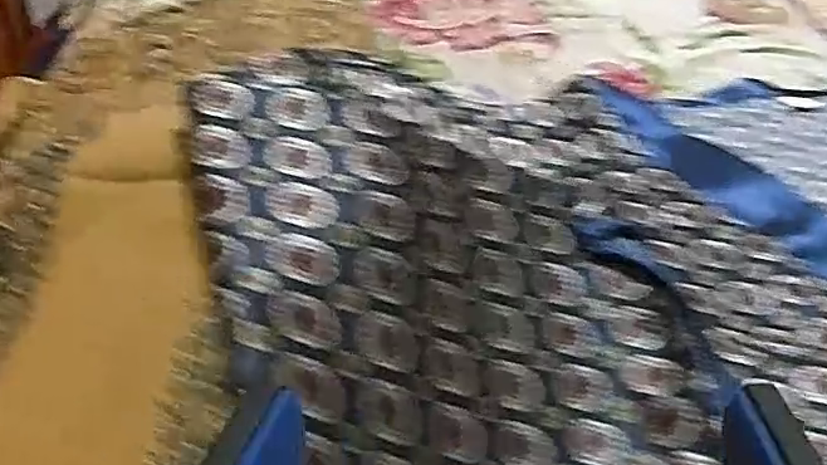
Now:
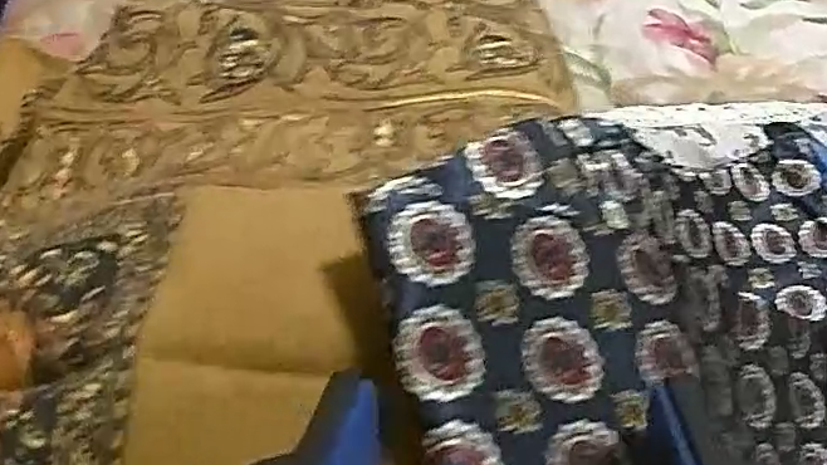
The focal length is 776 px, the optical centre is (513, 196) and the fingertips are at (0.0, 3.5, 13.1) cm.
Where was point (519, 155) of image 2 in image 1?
[293, 65]
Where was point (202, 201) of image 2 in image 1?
[119, 117]
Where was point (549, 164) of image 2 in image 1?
[318, 72]
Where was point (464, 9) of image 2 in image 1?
[304, 15]
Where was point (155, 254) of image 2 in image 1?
[86, 143]
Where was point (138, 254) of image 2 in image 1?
[77, 145]
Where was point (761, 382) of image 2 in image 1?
[496, 214]
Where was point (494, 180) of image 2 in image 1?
[274, 79]
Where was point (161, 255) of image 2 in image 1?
[90, 142]
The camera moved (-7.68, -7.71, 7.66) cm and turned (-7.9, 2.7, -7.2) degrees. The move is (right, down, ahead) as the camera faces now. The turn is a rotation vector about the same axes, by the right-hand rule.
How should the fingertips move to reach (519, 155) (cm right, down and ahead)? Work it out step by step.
Match in image 1: (293, 65)
Lens distortion: small
Corrected for the turn = (293, 65) rotated by (7.9, -2.7, 7.2) degrees = (270, -82)
Shift in x = 270 - 519 = -249 px
Pixels from centre = 270 - 513 = -243 px
Depth = (focal length × move right - pixels from centre × move ahead) / shift = (776 × (-7.68) - (-243) × 7.66) / (-249) = (-5959.68 - (-1861.38)) / (-249) = -4098.3 / (-249) = 16.5 cm
Right of the camera = (x - centre x) × depth / focal length = (519 - 513) × 16.5 / 776 = 0.1 cm
Down from the camera = (y - centre y) × depth / focal length = (155 - 196) × 16.5 / 776 = -0.9 cm
Offset = (right, down, depth) - fingertips = (0.1, -0.9, 16.5) - (0.0, 3.5, 13.1) = (0.1, -4.4, 3.4) cm
Between the fingers? no
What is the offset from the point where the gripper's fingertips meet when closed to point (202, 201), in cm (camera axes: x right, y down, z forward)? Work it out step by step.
Match in image 1: (119, 117)
Lens distortion: too large to triangulate
Estimated depth ≈ 15.0 cm
Right of the camera ≈ -6.4 cm
Down from the camera ≈ 0.1 cm
Offset = (right, down, depth) - fingertips = (-6.4, 0.1, 15.0) - (0.0, 3.5, 13.1) = (-6.4, -3.4, 1.9) cm
Between the fingers? no
